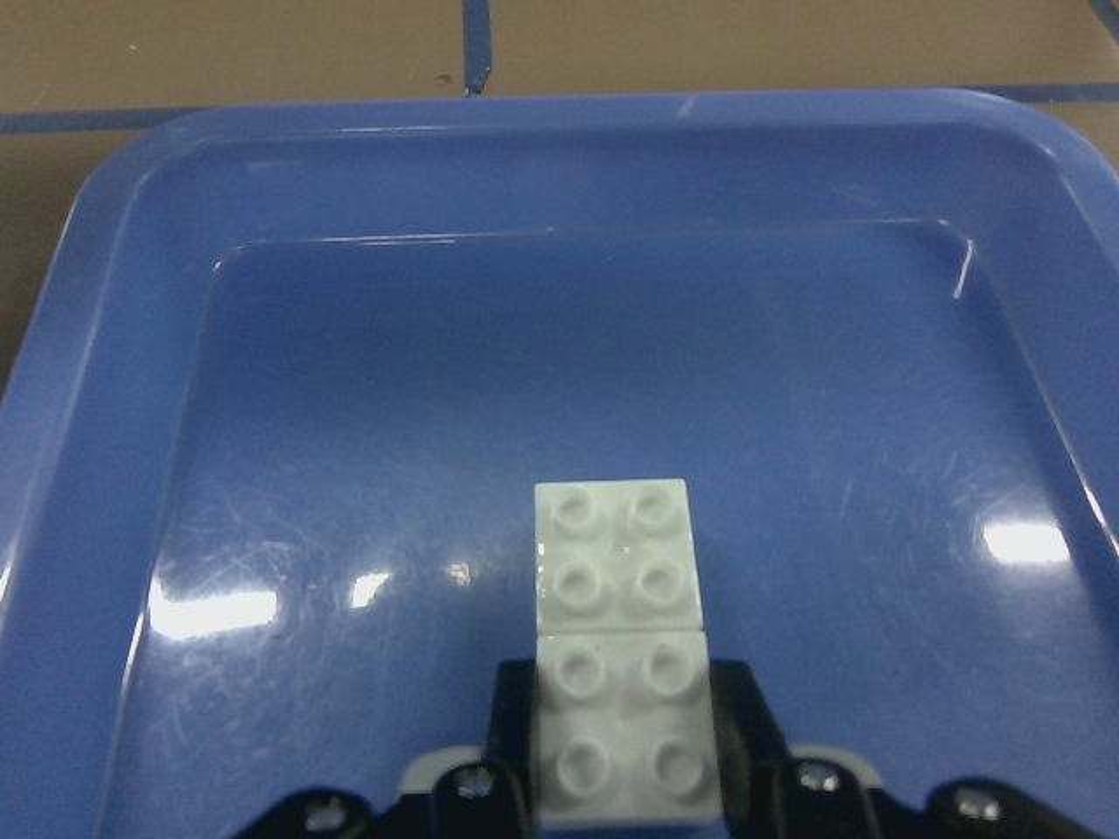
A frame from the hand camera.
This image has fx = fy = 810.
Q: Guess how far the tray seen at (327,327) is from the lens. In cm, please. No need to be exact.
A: 22 centimetres.
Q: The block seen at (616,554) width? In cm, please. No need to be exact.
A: 3 centimetres.
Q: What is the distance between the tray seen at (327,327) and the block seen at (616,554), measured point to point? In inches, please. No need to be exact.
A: 4 inches.
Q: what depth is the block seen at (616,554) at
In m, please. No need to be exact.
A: 0.16 metres.
